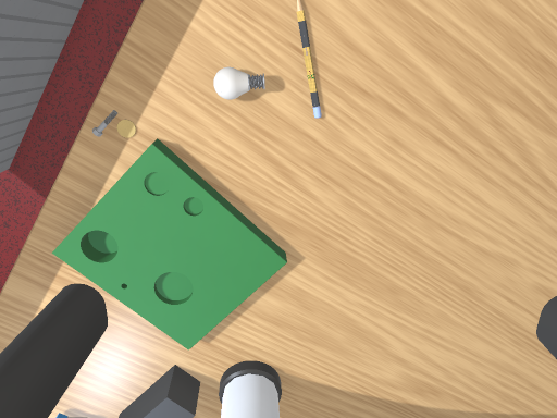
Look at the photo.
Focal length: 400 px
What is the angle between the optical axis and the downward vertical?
Approx. 22°.
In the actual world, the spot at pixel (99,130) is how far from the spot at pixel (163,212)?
Approx. 4.4 inches.
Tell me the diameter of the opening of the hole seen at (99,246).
Approx. 1.7 inches.
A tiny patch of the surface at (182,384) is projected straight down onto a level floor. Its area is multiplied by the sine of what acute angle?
Approx. 0°.
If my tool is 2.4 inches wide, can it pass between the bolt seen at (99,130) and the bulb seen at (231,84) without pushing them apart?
Yes.
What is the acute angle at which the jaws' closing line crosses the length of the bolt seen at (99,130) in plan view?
Approx. 44°.
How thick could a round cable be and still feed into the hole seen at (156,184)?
Approx. 1.1 inches.
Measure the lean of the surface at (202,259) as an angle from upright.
Approx. 90°.
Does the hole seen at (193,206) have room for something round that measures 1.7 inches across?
No.
